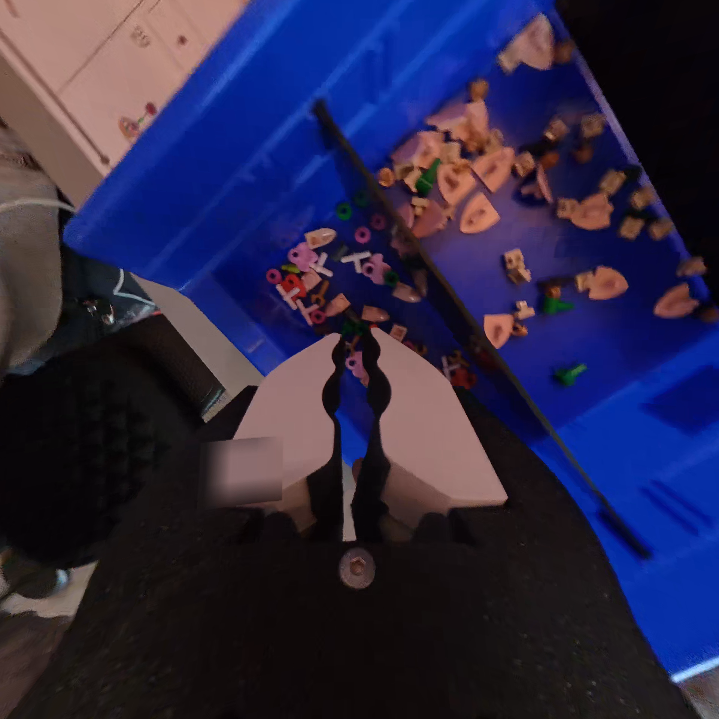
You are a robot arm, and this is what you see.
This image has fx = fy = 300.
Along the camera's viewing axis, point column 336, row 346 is 4.5 inches out.
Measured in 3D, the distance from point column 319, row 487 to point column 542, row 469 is 2.0 inches.
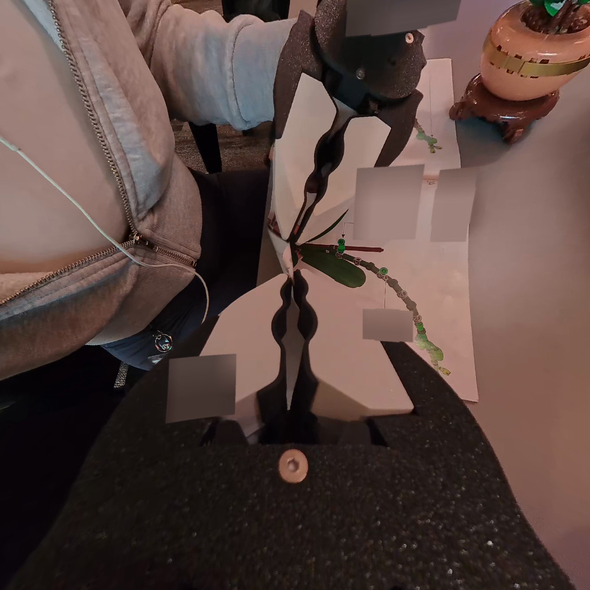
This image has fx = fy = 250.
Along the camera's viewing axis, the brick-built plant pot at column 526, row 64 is 7.6 inches out.
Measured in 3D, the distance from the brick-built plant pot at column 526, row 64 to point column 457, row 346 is 8.9 inches.
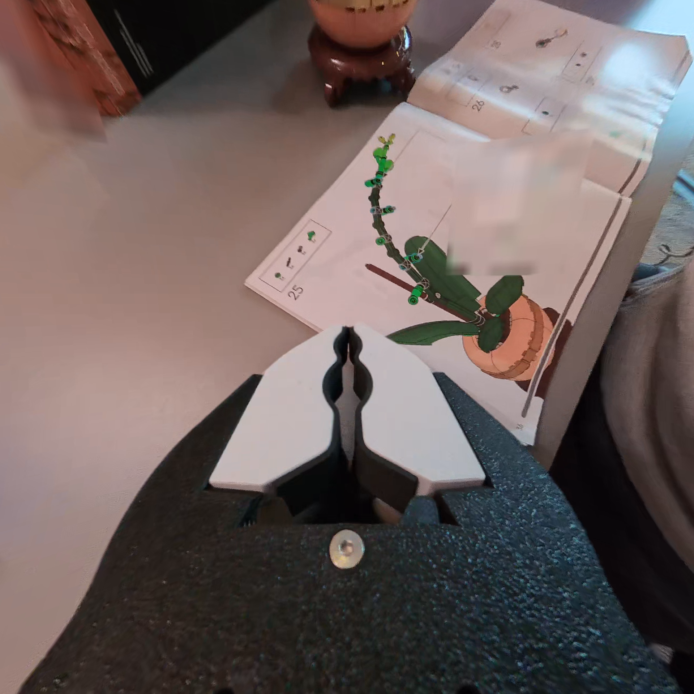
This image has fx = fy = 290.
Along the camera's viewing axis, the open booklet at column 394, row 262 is 7.3 inches out.
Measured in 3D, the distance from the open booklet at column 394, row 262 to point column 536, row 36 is 10.8 inches.
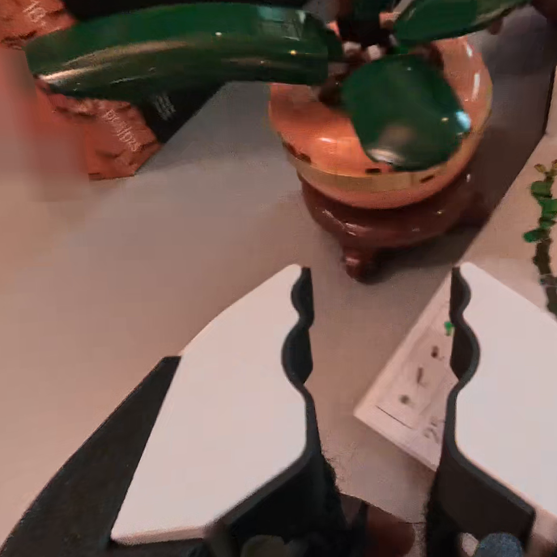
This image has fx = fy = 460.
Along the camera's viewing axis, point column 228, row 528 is 2.5 inches out.
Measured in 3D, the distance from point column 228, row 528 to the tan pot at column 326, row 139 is 4.8 inches.
